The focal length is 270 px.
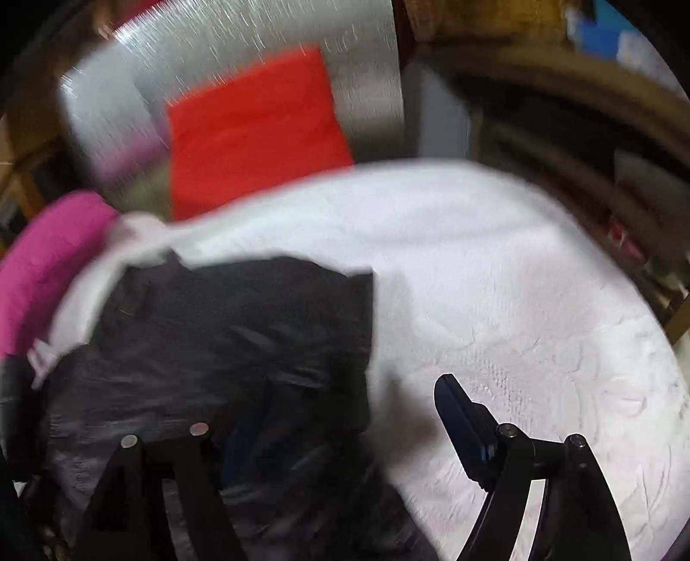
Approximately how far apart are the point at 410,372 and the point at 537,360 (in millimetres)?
100

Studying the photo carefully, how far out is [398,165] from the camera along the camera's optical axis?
39.2 centimetres

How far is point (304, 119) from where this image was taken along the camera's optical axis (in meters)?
0.413

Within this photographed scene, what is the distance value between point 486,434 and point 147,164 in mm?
879

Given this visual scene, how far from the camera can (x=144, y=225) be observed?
35.1 centimetres

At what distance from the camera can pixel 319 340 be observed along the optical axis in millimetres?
154

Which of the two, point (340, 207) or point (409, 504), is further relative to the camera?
point (340, 207)

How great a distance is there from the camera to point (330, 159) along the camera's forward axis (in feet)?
1.437

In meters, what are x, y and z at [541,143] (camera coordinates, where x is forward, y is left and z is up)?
(0.430, -0.467, 0.393)

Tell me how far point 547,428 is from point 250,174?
0.530 m

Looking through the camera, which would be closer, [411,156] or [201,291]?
[201,291]

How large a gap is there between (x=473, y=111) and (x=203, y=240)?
0.776 m

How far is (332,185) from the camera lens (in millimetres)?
359

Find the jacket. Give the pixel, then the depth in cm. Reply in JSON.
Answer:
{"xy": [240, 346], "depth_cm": 15.8}

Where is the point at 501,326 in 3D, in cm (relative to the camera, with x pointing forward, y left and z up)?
(18.1, -11.7, -1.6)

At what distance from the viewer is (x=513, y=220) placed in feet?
0.852

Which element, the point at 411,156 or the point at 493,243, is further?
the point at 411,156

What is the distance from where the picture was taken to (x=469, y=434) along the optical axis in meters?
0.075
